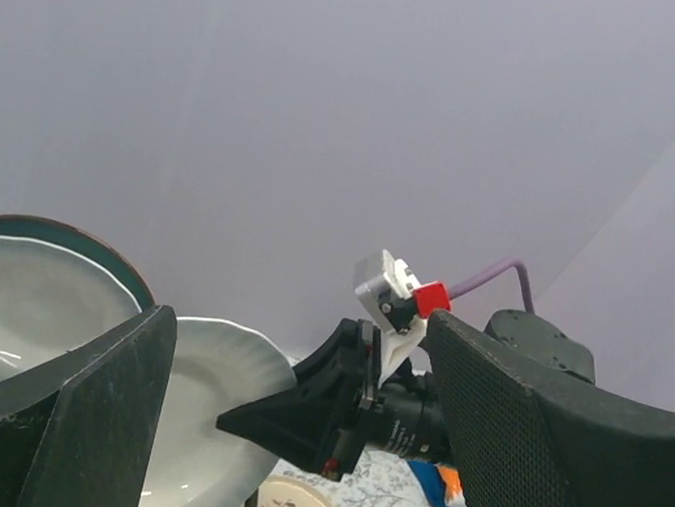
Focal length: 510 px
Operator: quick check: the spot at pixel (503,289) or the spot at pixel (352,120) closer to cam?
Robot: The spot at pixel (352,120).
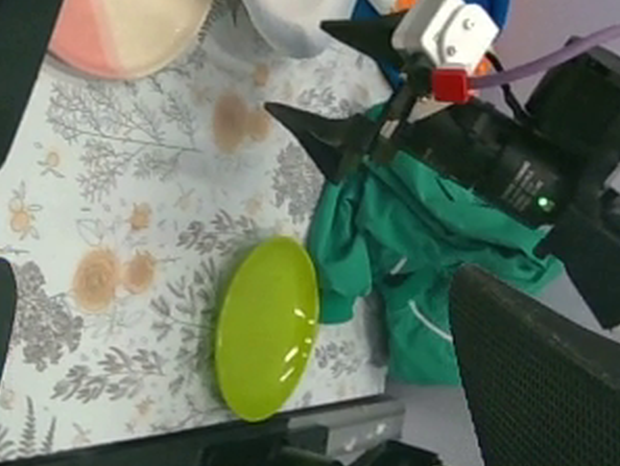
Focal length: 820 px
Operator: quick check: the spot at pixel (232,82) or the spot at pixel (157,15) closer to cam?
Robot: The spot at pixel (157,15).
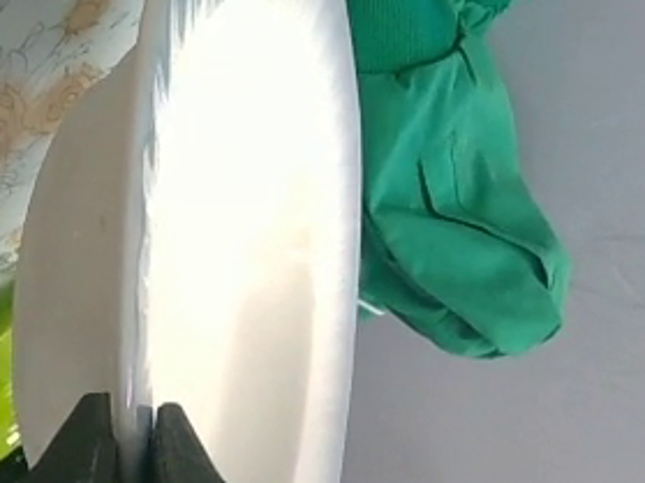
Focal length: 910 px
Operator: quick check: the spot at pixel (613,428) or the spot at pixel (364,167) closer to cam?
Robot: The spot at pixel (364,167).
